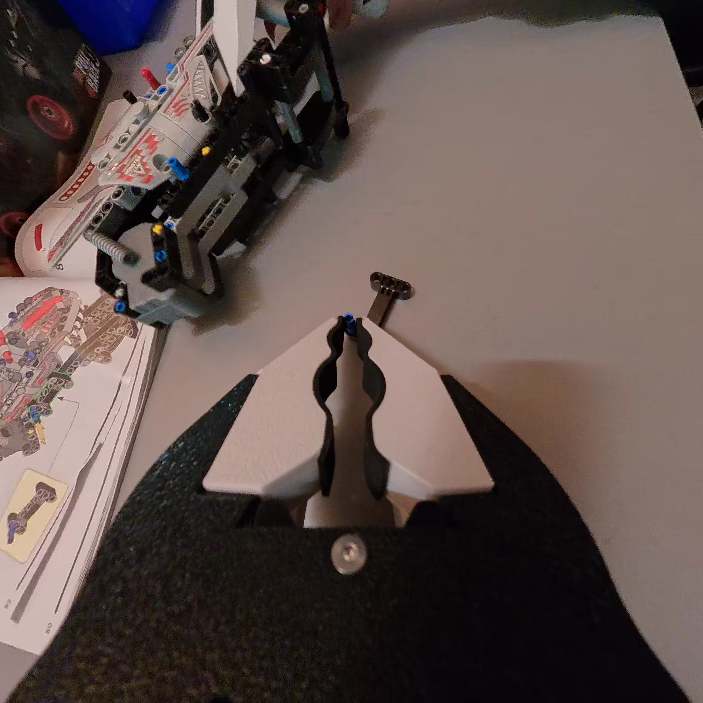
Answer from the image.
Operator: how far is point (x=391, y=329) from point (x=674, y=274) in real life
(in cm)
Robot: I'd say 13.8 cm.
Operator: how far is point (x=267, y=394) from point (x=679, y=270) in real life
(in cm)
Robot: I'd say 19.9 cm.
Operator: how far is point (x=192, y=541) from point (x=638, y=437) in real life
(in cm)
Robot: I'd say 16.7 cm.
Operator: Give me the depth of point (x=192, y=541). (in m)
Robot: Looks like 0.055 m.
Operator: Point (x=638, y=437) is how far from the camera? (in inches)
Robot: It's about 4.9 in away.
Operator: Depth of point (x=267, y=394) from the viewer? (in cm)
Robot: About 8.9 cm from the camera.
